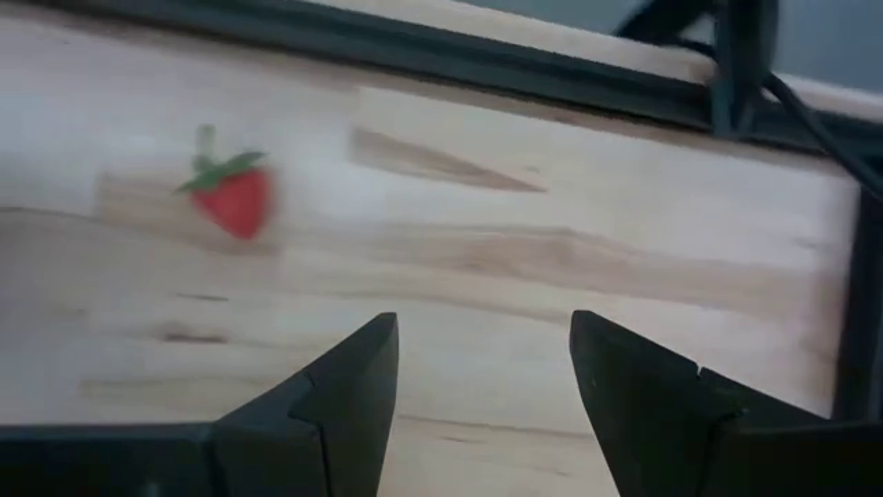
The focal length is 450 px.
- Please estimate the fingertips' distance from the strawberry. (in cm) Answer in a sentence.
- I'd put it at 14.5 cm.
